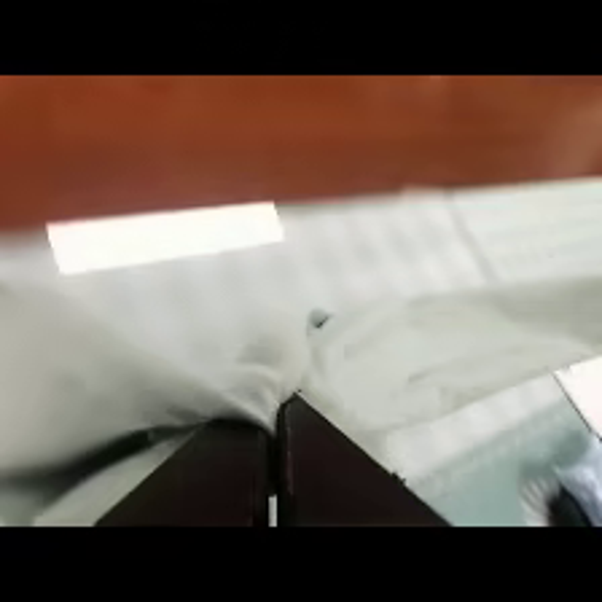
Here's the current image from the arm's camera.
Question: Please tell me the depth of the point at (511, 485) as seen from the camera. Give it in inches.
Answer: Looks like 31.8 inches.

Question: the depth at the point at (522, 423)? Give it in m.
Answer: Somewhere near 0.871 meters.

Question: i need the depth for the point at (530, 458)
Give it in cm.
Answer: Roughly 84.9 centimeters.

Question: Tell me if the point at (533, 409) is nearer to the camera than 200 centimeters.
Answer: Yes.

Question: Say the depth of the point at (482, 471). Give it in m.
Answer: 0.793 meters from the camera.

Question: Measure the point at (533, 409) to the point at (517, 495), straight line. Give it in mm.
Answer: 140 millimeters

